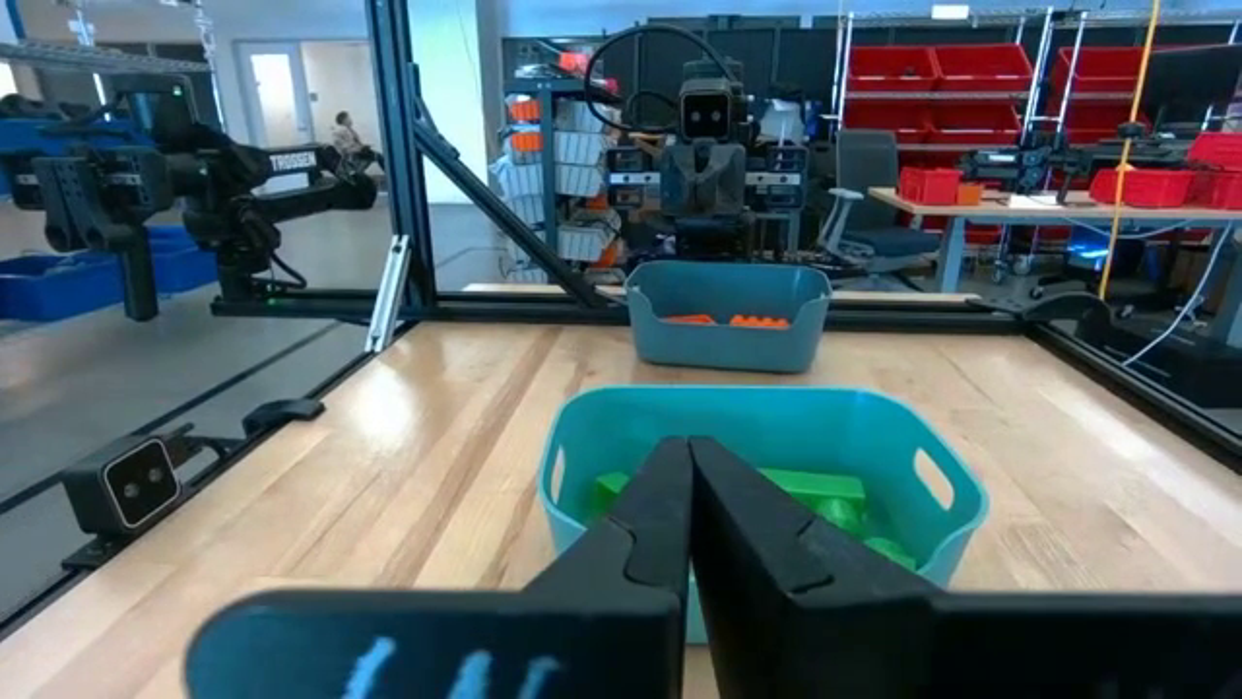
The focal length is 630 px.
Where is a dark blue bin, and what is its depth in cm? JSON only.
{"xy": [722, 290], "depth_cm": 70.2}
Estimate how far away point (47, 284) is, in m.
3.214
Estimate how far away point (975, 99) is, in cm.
432.8
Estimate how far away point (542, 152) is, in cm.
276.7
